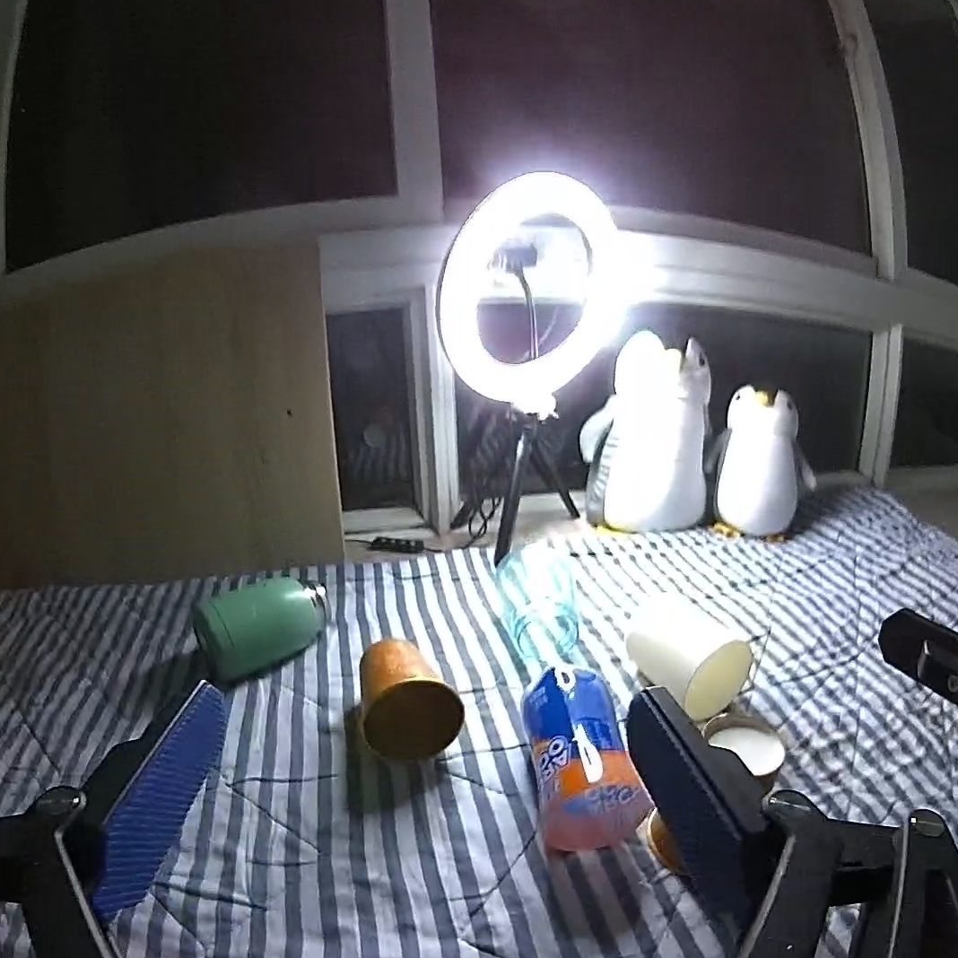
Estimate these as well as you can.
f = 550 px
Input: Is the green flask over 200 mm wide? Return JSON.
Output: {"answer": false}
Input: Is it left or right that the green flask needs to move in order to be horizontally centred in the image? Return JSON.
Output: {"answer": "right"}
